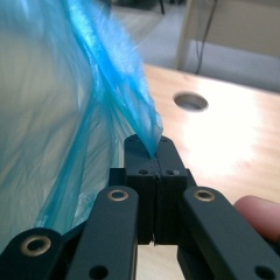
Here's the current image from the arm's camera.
depth reading for pixel <225, 81>:
72.4 inches.
distance camera to pixel <187, 234>:
3.0 inches.
further back: pixel <151, 230> or pixel <274, 164>:
Pixel <274, 164>.
depth gap pixel <242, 56> vs pixel <178, 62>:
21.2 inches.
est. distance pixel <225, 81> to pixel <242, 56>:
20.6 inches.
camera-to-pixel <98, 230> distance:
2.2 inches.
